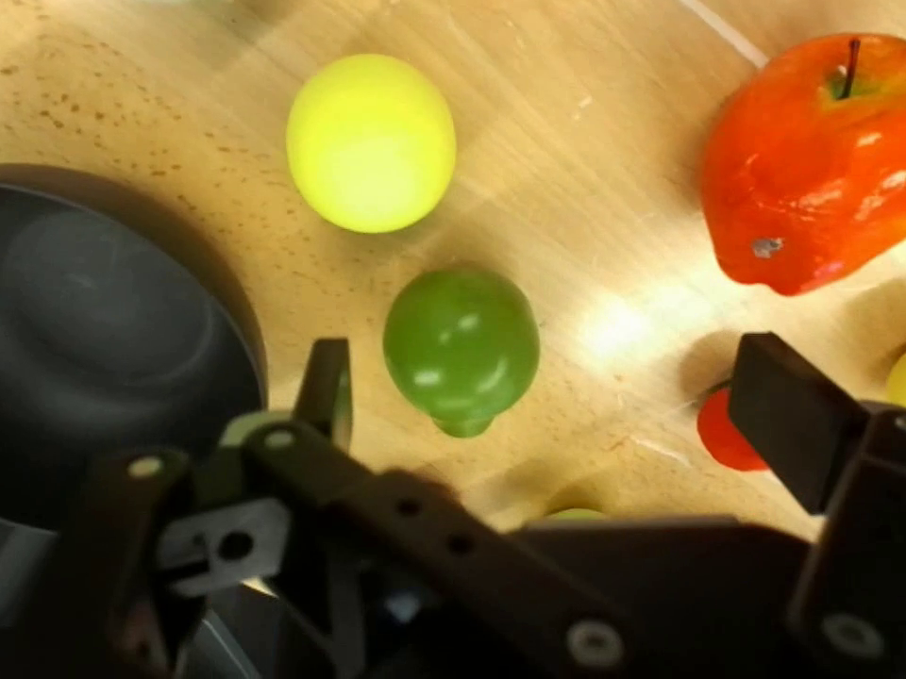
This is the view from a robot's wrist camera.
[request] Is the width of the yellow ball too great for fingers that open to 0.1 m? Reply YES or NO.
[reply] NO
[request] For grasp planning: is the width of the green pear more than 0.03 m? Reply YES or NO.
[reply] YES
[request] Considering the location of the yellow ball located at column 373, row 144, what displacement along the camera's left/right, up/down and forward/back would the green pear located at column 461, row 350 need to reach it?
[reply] left: 0.028 m, up: 0.061 m and back: 0.050 m
